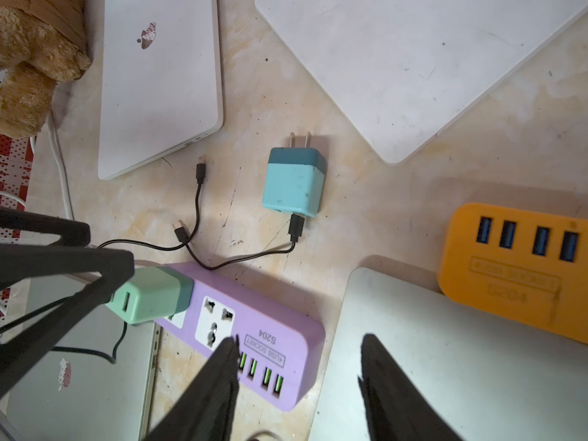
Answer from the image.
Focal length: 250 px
Measure the straight-line distance from point (419, 274) to point (274, 142). I need it in cm. Round it. Number only.
15
How long would a straight line from point (302, 82) to point (47, 53) be, in cm? Round it. Number only.
42
Out of point (383, 261) and point (274, 142), which is closer in?
point (383, 261)
Which is further off, point (47, 53) or point (302, 82)?
point (47, 53)
distance from point (443, 218) to point (274, 88), in cm? Round it. Number only.
18
checking depth order, point (274, 88) or point (419, 274) nearer the camera?
point (419, 274)
What distance is point (443, 218) from the camera at, in cm? Round it. Number only.
16
